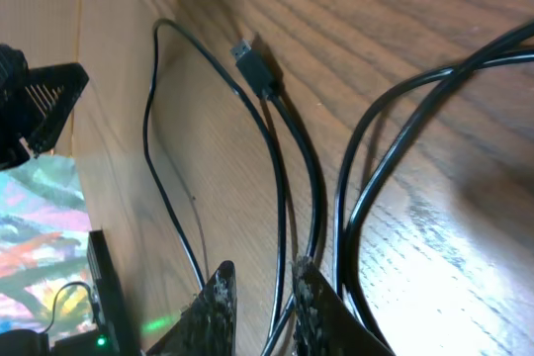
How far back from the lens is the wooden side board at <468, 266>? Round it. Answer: 11 centimeters
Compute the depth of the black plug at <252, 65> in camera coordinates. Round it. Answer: 18 centimeters
